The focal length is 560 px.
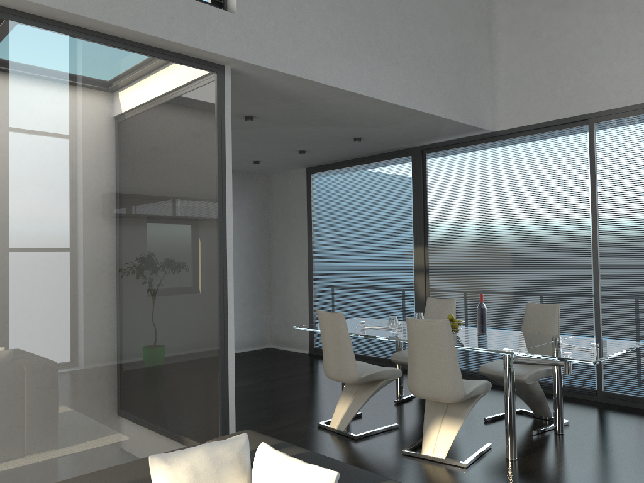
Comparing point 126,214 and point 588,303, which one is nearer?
point 126,214

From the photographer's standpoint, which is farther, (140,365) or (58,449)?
(140,365)

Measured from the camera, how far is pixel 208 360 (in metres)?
3.63

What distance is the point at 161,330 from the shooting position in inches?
134

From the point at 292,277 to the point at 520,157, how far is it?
3.85 m

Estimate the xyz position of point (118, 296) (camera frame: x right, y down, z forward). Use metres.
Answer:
(-1.18, 0.32, 3.23)

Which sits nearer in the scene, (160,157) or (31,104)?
(31,104)

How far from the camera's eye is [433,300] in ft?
18.2

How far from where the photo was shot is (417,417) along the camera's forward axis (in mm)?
4767

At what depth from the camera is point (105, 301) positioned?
3.18 metres

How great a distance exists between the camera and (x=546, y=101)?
557 centimetres

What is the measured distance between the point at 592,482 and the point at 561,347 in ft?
2.84

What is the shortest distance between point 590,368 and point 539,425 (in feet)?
3.65

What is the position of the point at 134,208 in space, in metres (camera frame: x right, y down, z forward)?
(-1.12, -0.20, 3.32)

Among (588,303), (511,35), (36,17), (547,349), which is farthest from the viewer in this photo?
(511,35)

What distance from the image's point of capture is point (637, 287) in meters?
4.96

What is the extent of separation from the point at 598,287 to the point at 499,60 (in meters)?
2.57

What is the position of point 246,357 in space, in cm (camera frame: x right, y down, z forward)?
(-106, 163, 785)

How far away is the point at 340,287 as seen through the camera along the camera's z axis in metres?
7.62

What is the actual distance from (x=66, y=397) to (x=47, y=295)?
1.86ft

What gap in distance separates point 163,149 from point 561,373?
3337 millimetres

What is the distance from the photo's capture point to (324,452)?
396cm

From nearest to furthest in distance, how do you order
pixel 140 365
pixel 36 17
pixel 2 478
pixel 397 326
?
pixel 2 478 < pixel 36 17 < pixel 140 365 < pixel 397 326
